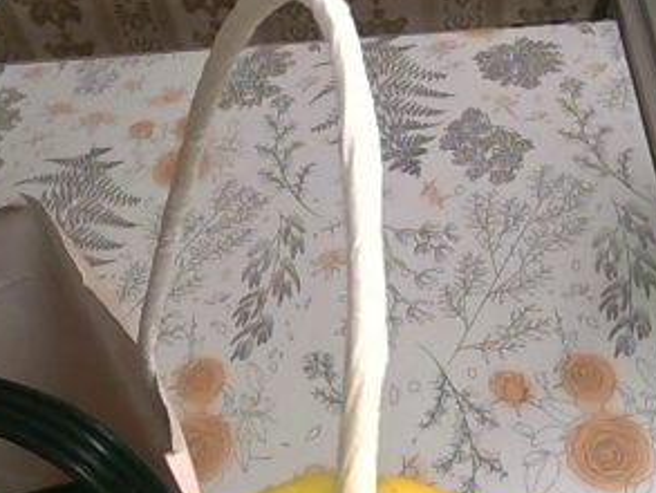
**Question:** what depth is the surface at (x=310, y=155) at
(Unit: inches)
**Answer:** About 23.0 in.

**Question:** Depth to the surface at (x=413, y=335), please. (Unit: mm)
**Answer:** About 475 mm.

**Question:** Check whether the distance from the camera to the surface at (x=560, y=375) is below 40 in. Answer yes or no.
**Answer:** Yes.

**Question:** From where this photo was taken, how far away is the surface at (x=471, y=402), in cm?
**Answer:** About 44.4 cm.

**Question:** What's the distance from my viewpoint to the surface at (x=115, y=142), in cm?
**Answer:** About 62.5 cm.

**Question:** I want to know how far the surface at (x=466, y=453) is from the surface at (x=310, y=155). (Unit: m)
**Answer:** About 0.240 m.

